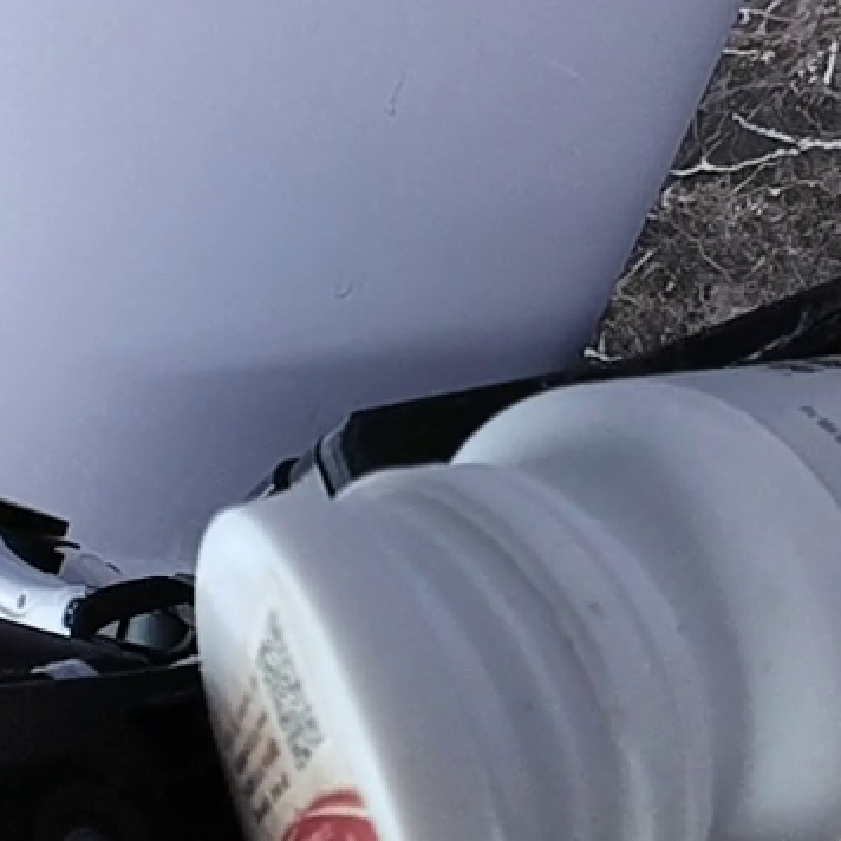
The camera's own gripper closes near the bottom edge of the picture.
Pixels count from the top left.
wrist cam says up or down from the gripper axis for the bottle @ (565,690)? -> It has to go up to point at the bottle @ (565,690).
